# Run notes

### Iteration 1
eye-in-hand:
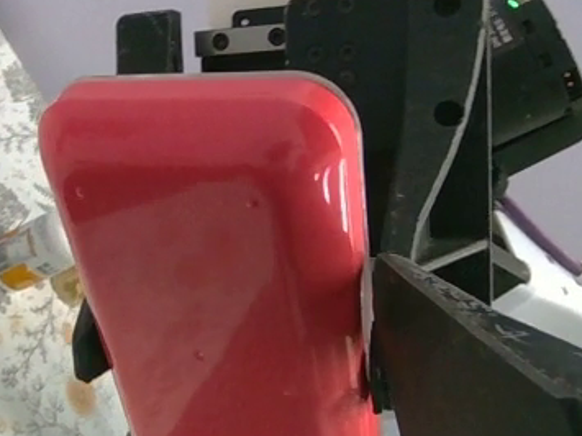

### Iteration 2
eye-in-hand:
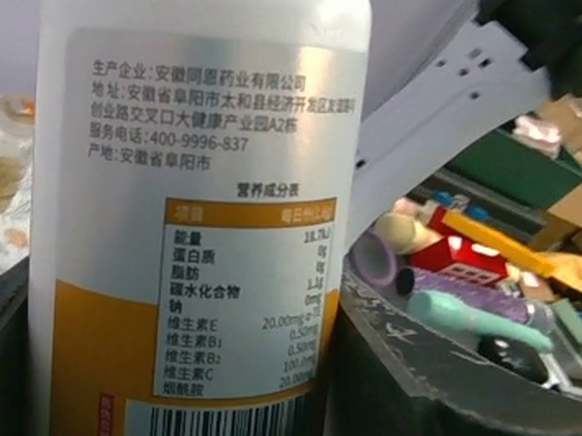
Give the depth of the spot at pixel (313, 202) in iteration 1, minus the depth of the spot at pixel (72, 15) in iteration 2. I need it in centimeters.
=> 3.8
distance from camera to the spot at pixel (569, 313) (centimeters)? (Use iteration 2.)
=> 301.5
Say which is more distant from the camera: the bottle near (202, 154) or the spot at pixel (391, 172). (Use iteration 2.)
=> spot at pixel (391, 172)
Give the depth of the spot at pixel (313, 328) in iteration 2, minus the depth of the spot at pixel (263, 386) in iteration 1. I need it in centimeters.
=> -5.1
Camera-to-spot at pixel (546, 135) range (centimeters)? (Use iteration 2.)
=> 107.7
